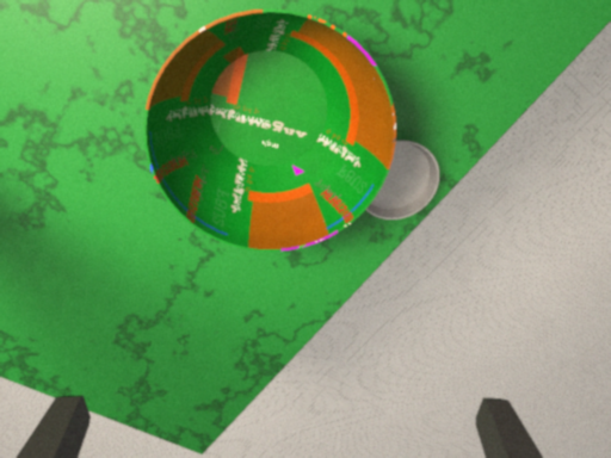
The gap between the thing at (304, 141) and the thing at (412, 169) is 2.7 cm.
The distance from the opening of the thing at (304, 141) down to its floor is 8.0 cm.
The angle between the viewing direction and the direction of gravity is 30°.
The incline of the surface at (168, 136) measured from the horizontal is 68°.
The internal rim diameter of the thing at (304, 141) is 16.6 cm.
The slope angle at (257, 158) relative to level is 2°.
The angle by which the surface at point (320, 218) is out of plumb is 16°.
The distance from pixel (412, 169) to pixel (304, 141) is 10.1 cm.
